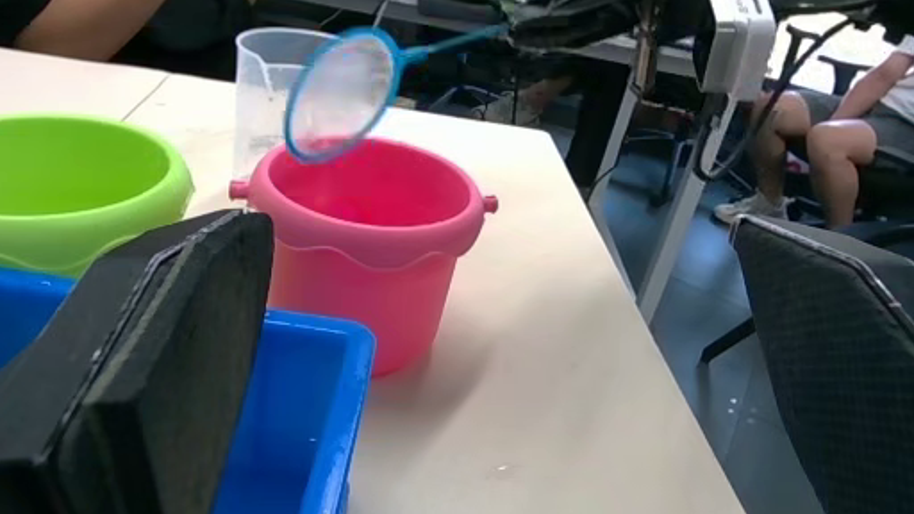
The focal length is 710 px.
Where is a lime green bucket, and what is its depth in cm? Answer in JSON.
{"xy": [15, 191], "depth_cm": 35.0}
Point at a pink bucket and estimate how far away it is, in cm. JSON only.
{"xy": [352, 266], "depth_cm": 32.7}
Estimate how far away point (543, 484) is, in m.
0.335
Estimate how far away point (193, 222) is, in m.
0.082
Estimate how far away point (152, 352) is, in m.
0.061
